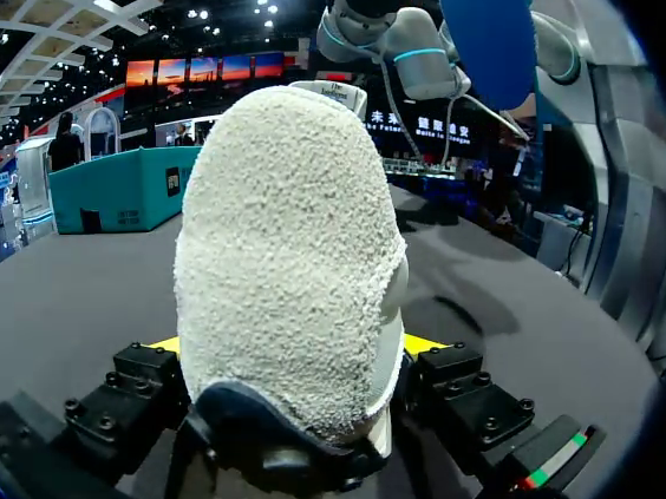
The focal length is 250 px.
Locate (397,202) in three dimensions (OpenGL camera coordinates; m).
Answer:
(0.164, 0.118, -0.611)

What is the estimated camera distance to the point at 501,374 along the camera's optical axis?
0.119 metres

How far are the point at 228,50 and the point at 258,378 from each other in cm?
533.4

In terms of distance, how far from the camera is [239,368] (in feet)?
0.163

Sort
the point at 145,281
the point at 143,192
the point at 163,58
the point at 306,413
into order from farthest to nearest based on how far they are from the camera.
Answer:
1. the point at 163,58
2. the point at 143,192
3. the point at 145,281
4. the point at 306,413

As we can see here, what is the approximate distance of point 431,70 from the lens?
1.057 ft

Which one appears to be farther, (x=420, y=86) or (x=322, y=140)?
(x=420, y=86)

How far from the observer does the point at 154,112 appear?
11.033 ft

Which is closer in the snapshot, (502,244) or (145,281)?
(145,281)

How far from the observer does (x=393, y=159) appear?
7.888ft

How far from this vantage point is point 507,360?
0.129 m

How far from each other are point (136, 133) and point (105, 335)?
5462 millimetres

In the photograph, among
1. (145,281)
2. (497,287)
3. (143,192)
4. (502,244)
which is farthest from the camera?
(502,244)

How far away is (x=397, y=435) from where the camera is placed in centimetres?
8.6

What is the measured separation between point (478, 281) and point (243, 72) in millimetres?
5022

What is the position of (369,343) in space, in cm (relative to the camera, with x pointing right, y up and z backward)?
(0.9, -2.2, -5.5)

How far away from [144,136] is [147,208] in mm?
5064

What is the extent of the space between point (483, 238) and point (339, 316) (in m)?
0.411

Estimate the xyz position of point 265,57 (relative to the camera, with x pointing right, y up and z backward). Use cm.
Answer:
(-117.0, 360.6, -352.4)

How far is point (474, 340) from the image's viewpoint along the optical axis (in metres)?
0.153

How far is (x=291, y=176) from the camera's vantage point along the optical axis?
54mm

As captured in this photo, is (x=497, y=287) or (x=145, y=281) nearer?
(x=145, y=281)

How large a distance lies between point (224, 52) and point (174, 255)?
512.6 centimetres
